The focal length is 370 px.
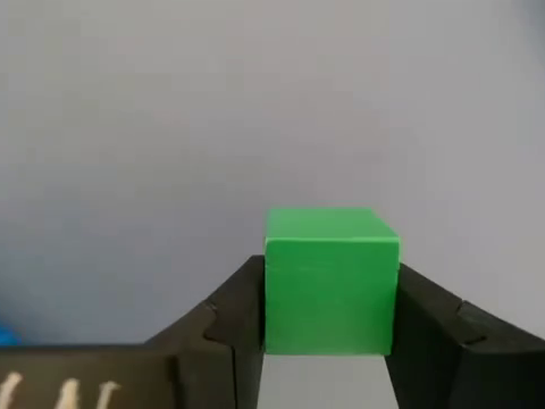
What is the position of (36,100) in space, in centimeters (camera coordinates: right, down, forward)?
(-7.3, -3.2, 11.5)

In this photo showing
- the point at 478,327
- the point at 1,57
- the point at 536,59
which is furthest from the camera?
the point at 536,59

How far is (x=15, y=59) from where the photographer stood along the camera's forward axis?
11.3 cm

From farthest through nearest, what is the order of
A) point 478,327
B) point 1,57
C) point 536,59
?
1. point 536,59
2. point 1,57
3. point 478,327

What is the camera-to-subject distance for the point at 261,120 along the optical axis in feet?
0.411

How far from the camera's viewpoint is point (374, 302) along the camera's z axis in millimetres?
81

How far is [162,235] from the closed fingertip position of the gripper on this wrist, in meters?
0.053

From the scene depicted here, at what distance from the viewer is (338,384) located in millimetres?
142

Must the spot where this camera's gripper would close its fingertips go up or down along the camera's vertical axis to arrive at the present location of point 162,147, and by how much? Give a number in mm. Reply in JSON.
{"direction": "up", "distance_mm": 38}

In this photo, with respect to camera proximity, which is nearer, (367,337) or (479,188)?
(367,337)

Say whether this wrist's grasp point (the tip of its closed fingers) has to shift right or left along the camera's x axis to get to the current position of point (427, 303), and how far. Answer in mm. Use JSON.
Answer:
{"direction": "right", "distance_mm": 17}

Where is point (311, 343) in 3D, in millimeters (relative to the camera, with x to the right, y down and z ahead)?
(9, 31, 82)

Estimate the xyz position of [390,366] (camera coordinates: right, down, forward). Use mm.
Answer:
(28, 39, 87)

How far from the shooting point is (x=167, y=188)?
12.4 cm

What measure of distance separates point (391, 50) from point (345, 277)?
8.9 centimetres

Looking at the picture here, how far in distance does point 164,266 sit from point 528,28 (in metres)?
0.158

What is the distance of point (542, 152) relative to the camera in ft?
0.462

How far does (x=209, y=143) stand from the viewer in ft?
0.407

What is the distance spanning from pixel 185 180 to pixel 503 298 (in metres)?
0.134

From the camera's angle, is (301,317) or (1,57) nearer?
(301,317)

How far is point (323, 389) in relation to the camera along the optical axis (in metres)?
0.141

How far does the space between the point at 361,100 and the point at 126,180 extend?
0.085 metres

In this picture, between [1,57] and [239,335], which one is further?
[1,57]

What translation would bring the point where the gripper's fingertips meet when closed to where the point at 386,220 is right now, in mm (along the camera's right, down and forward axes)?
(29, -13, 27)

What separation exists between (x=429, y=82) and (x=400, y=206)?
4.6 centimetres

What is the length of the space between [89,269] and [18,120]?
5.1 cm

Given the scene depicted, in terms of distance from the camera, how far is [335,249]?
7.9 centimetres
